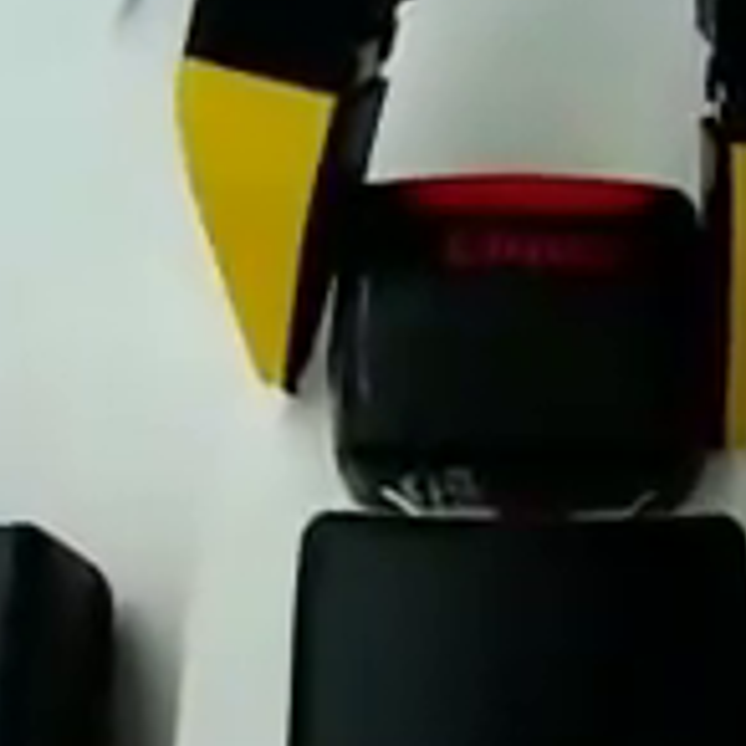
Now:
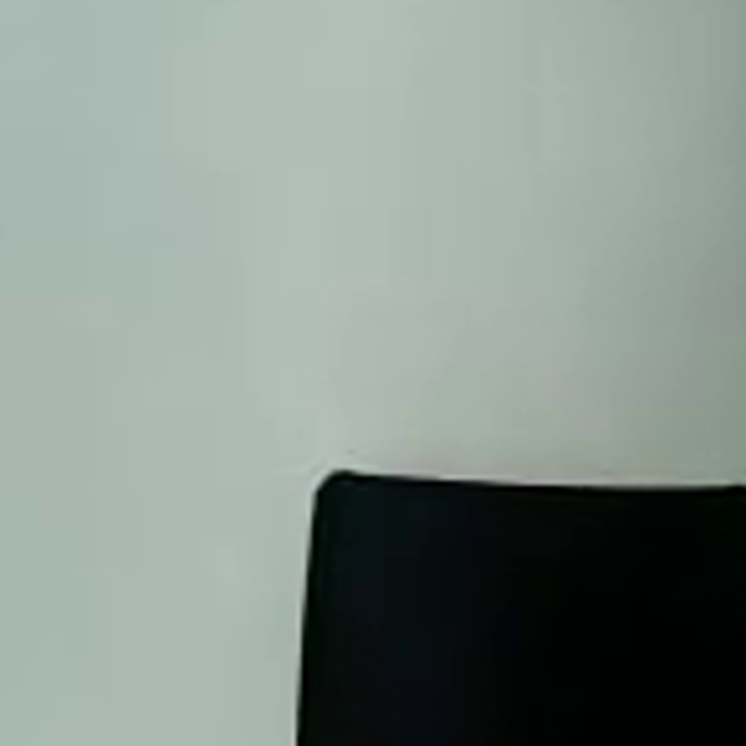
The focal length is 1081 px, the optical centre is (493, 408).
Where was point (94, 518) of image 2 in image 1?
out of view
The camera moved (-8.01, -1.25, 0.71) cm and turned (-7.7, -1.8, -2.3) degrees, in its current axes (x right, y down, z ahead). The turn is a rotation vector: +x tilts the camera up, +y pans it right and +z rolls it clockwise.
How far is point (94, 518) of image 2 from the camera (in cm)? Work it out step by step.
Same point in image 1: out of view, so can't triangulate
Depth ≈ 13.8 cm
